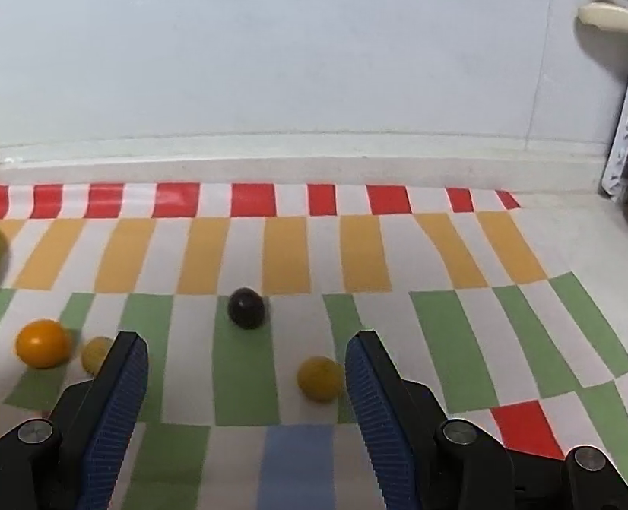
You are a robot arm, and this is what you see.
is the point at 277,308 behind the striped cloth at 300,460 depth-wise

Yep.

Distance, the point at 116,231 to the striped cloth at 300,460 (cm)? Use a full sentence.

The striped cloth at 300,460 lies at a distance from the point at 116,231 of about 27 centimeters.

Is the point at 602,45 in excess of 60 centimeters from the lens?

Nope.

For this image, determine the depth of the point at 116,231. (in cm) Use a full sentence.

The camera sees the point at 116,231 at a depth of 40 centimeters.

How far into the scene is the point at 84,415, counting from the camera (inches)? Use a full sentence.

From the viewpoint of this photo, the point at 84,415 is 3 inches away.

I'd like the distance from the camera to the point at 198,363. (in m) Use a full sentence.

From the lens, the point at 198,363 is about 0.29 meters away.

